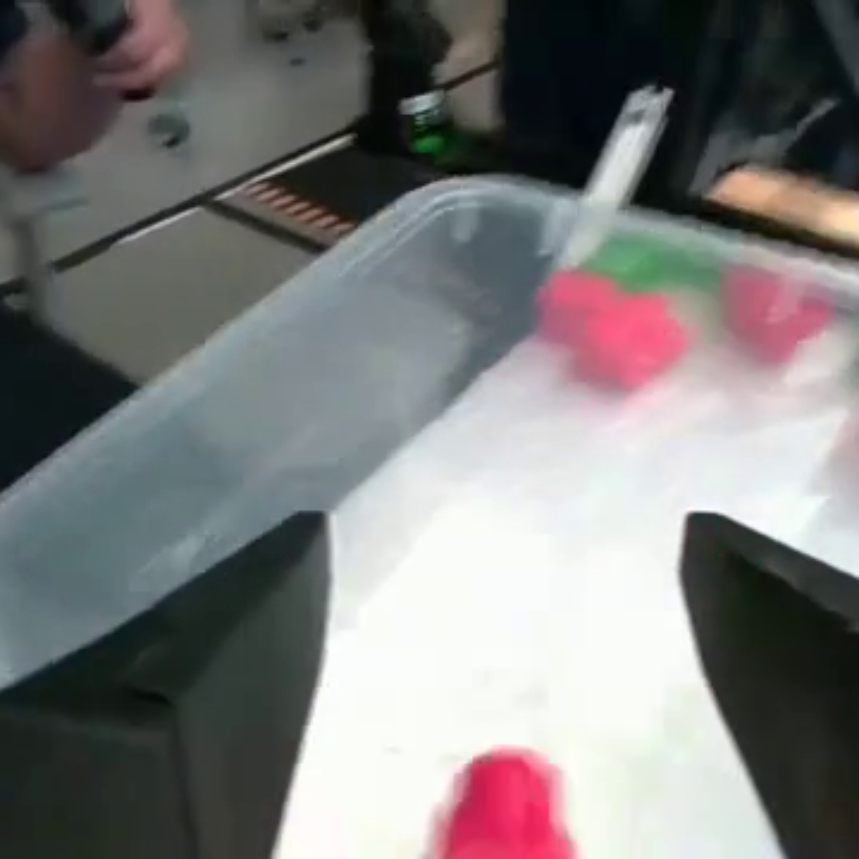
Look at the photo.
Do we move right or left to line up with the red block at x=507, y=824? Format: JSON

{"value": "right"}

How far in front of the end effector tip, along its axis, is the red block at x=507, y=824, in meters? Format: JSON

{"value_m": 0.058}

